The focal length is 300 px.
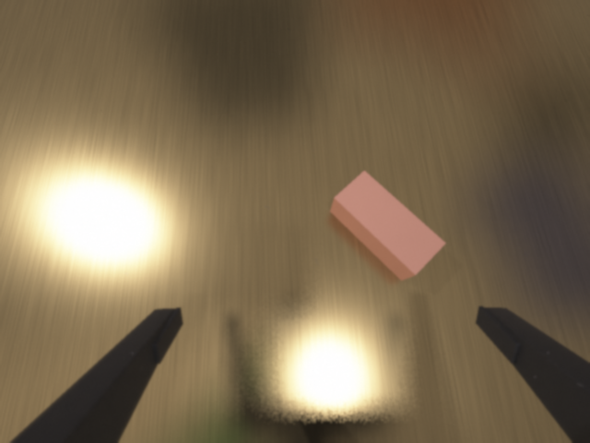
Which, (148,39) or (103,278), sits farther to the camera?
(148,39)

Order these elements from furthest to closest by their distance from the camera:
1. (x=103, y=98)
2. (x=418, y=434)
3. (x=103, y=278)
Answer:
(x=103, y=98)
(x=103, y=278)
(x=418, y=434)

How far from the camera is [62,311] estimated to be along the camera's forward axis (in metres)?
0.160

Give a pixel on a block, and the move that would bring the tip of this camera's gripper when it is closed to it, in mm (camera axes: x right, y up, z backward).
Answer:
(385, 226), offset (34, 31, -44)

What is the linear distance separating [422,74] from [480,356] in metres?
0.177

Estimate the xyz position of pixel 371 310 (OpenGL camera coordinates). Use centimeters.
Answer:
(4.0, -4.7, -15.9)

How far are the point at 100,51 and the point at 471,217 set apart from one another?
0.272 metres

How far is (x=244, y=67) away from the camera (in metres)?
0.210

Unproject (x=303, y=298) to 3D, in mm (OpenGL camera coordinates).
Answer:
(5, -41, -161)

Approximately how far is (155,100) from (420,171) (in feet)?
0.584

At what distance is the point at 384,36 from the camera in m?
0.218

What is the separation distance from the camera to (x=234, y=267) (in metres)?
0.167

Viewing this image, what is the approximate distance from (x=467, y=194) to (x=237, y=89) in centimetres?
16.1

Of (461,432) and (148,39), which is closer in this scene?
(461,432)

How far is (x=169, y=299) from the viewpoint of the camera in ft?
0.531

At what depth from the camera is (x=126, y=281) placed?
0.165 metres

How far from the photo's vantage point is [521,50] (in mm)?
213

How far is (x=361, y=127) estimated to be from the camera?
0.194 m
